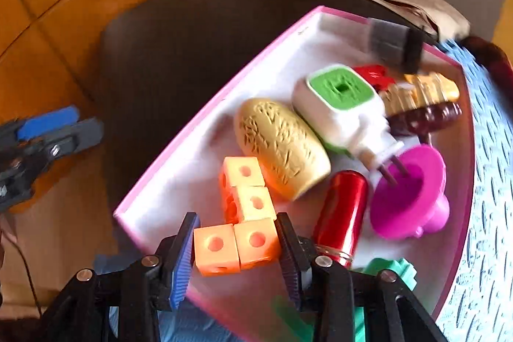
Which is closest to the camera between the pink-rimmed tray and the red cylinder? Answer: The red cylinder
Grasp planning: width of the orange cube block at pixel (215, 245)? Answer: Around 1.9 cm
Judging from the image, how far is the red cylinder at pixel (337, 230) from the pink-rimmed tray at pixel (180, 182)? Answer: Around 10.1 cm
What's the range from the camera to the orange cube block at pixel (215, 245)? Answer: Around 9.7 cm
